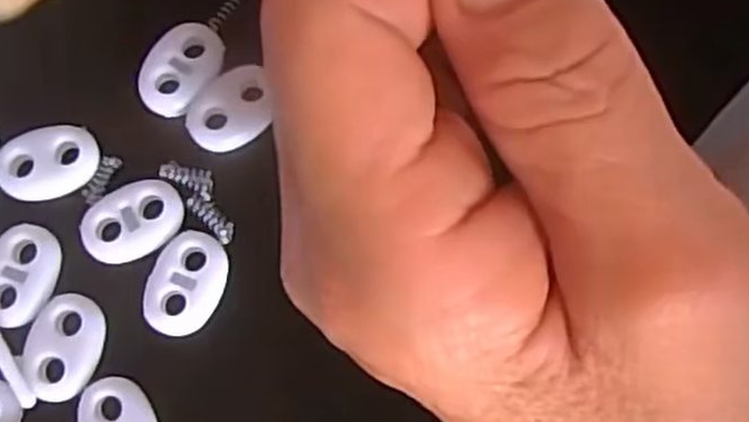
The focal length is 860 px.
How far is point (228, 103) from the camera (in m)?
0.19
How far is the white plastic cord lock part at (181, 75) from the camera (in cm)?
19.5
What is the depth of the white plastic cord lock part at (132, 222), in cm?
18.7
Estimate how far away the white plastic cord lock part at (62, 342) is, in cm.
18.2
